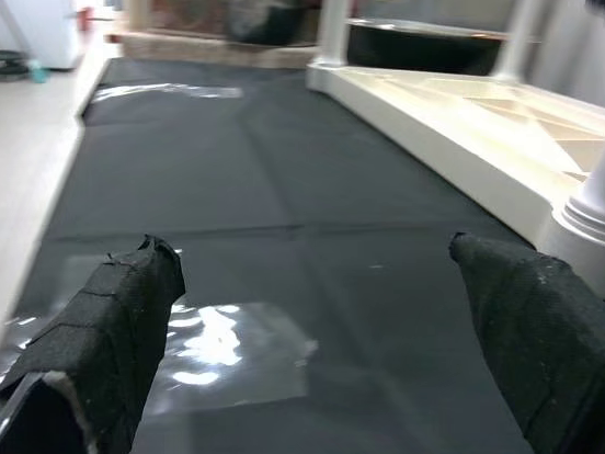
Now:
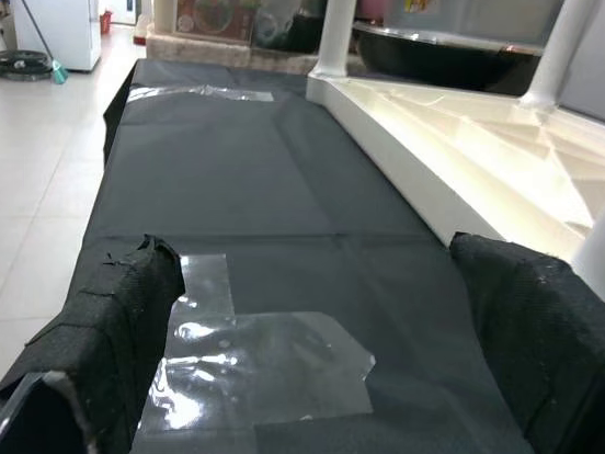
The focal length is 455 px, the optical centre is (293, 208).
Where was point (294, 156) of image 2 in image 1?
[258, 150]
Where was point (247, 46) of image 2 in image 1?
[222, 40]
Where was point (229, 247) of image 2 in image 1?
[187, 242]
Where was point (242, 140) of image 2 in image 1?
[208, 137]
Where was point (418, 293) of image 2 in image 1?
[365, 280]
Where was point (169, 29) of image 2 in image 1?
[143, 25]
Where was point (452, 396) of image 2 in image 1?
[385, 376]
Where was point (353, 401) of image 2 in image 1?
[290, 386]
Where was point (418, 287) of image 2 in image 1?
[366, 275]
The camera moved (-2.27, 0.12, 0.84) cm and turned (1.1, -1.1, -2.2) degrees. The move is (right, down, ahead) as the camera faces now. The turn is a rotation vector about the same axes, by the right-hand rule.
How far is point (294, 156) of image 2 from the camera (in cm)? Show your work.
In image 1: (258, 150)
Lens distortion: small
Without the rotation = (258, 150) rotated by (-1.1, 1.1, 2.2) degrees = (269, 158)
Parallax in x = 269 - 294 = -25 px
Pixels from centre = 269 - 293 = -24 px
Depth = (focal length * move right - pixels from centre * move ahead) / parallax = (455 * (-2.27) - (-24) * 0.84) / (-25) = (-1032.85 - (-20.16)) / (-25) = -1012.69 / (-25) = 40.5 cm
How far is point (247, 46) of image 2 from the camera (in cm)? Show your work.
In image 1: (222, 40)
Lens distortion: small
Without the rotation = (222, 40) rotated by (-1.1, 1.1, 2.2) degrees = (238, 48)
Parallax in x = 238 - 247 = -9 px, too small to triangulate
Estimated depth: about 108.4 cm
